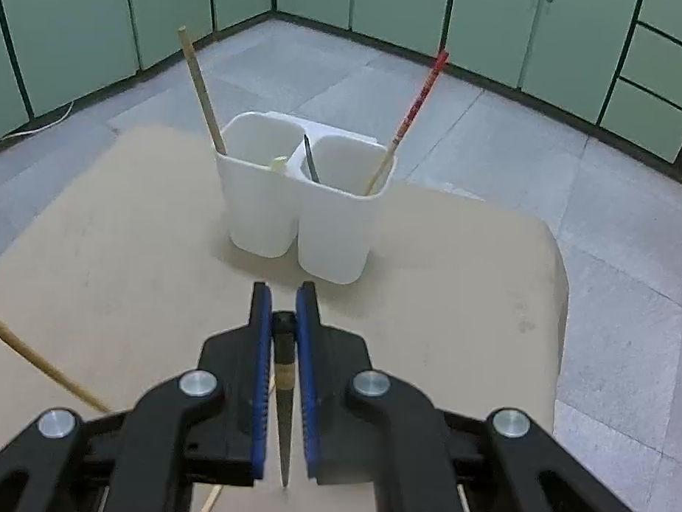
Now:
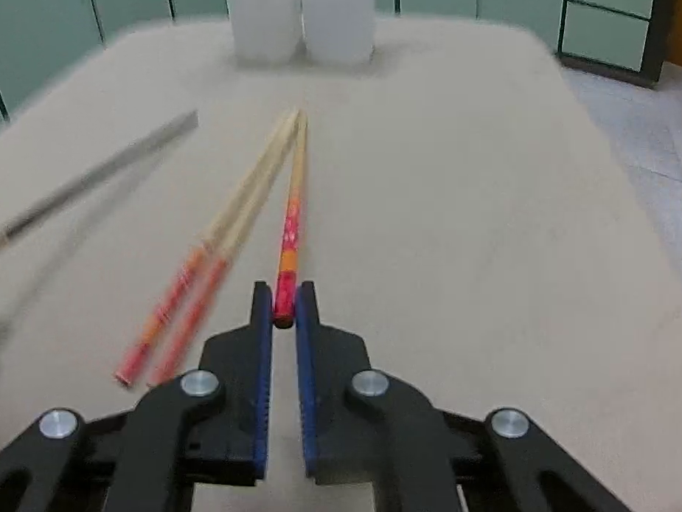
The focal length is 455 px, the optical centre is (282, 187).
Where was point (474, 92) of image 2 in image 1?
[447, 353]
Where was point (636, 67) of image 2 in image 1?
[671, 159]
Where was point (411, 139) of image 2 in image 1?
hidden
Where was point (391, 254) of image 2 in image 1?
out of view
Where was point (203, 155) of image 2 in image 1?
hidden
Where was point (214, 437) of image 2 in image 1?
on the gripper
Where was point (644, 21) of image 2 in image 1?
out of view
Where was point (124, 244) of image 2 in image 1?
hidden
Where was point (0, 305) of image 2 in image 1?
hidden
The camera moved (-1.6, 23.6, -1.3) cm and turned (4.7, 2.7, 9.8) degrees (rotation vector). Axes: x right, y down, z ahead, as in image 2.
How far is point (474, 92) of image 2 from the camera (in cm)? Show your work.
Same point in image 1: (447, 353)
Lens distortion: too large to triangulate
Depth: about 37.4 cm
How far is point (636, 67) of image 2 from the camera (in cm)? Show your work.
Same point in image 1: (671, 159)
Lens distortion: too large to triangulate
Depth: about 138.4 cm
